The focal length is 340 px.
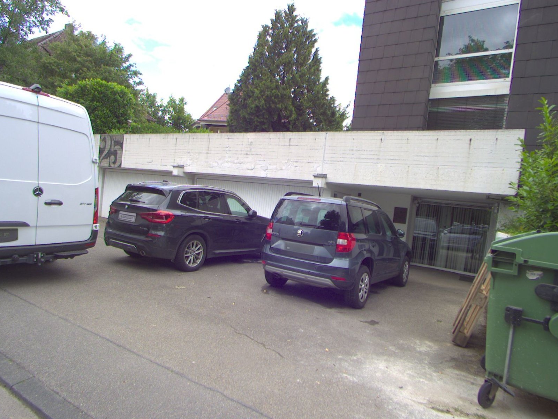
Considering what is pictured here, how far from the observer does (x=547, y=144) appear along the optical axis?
4.24 metres

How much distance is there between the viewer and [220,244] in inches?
286

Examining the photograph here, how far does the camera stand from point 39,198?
4658 millimetres

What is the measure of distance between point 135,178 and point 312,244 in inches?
441

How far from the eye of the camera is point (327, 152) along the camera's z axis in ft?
30.7

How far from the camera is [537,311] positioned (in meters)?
2.63

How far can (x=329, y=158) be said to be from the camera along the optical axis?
9323mm

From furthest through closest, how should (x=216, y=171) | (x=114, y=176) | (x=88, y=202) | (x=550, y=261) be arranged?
(x=114, y=176)
(x=216, y=171)
(x=88, y=202)
(x=550, y=261)

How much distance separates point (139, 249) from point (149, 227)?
0.42 meters

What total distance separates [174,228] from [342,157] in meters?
4.94

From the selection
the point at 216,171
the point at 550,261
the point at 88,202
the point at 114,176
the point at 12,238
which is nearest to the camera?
the point at 550,261

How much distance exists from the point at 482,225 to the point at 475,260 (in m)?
1.02

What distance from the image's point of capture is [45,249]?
15.5 feet

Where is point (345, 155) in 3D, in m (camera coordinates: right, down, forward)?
(1.72, -1.36, 9.11)

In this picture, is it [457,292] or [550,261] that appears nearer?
[550,261]

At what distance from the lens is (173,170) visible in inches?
479

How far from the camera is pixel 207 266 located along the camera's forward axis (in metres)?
7.33

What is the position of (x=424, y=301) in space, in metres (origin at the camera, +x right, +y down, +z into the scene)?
(2.67, 1.63, 6.32)

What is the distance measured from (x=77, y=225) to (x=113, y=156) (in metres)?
9.95

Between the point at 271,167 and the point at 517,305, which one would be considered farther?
the point at 271,167

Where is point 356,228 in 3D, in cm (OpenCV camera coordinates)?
(114, 27, 509)

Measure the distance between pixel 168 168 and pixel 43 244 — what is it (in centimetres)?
793

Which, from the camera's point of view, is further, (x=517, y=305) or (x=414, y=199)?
(x=414, y=199)
